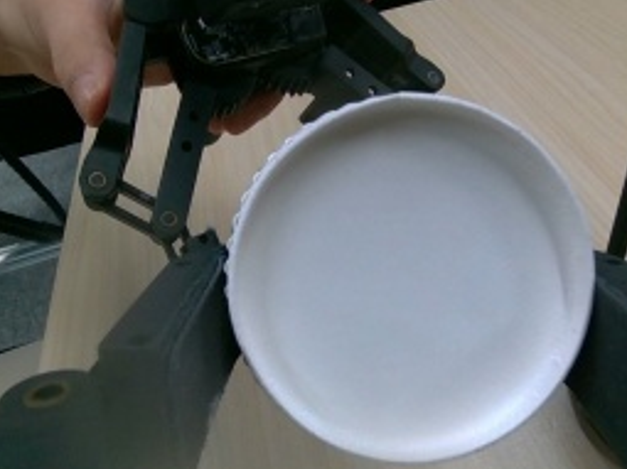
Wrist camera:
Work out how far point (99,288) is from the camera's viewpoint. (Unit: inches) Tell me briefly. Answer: In camera coordinates, point (99,288) has a depth of 12.2in.
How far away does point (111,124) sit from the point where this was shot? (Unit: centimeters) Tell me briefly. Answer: Point (111,124) is at a depth of 16.3cm.
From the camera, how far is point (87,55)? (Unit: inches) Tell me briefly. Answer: The camera sees point (87,55) at a depth of 6.9in.
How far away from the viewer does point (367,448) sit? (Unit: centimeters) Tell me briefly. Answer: Measured from the camera, point (367,448) is 8.0cm away.
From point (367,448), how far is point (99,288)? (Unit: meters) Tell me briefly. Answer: The actual distance between point (367,448) and point (99,288) is close to 0.263m.
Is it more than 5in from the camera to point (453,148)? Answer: no
